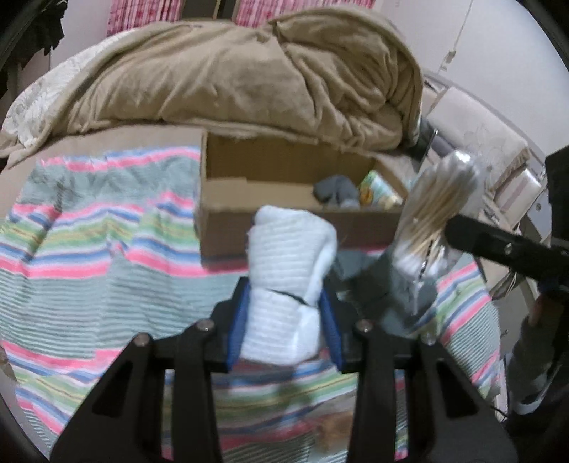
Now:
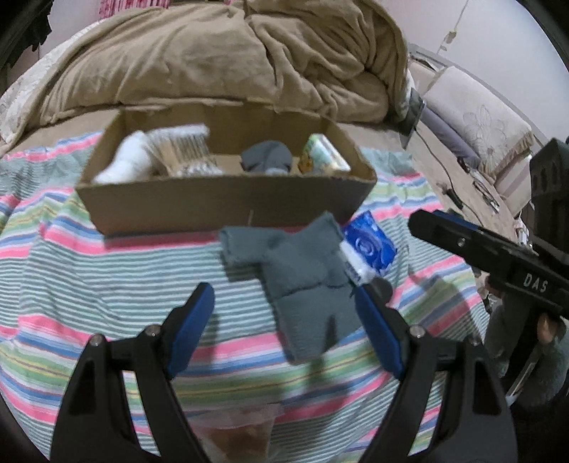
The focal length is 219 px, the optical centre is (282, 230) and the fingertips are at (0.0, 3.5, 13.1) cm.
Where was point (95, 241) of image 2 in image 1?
[190, 264]
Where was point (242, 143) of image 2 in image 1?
[312, 175]
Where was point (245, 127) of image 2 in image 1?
[316, 162]
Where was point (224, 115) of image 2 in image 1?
[301, 151]
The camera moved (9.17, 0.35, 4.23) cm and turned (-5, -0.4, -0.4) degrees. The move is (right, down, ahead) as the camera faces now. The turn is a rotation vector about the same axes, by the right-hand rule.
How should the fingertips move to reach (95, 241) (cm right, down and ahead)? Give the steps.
Same point in image 1: (190, 264)
Lens distortion: too large to triangulate
Depth by eye ~ 14.8 cm
Right of the camera ~ -17.5 cm
Down from the camera ~ 1.0 cm
From the fingertips = (right, down, depth) - fingertips = (-17.5, 1.0, 14.8) - (0.0, 3.5, 13.1) = (-17.5, -2.5, 1.7) cm
Would the fingertips close on that exact spot? no
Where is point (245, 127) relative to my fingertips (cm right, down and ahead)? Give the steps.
Same point in image 1: (316, 162)
Lens distortion: too large to triangulate
Depth by eye ~ 23.0 cm
Right of the camera ~ -4.3 cm
Down from the camera ~ -11.9 cm
From the fingertips = (right, down, depth) - fingertips = (-4.3, -11.9, 23.0) - (0.0, 3.5, 13.1) = (-4.3, -15.4, 9.9) cm
Would the fingertips close on that exact spot? no
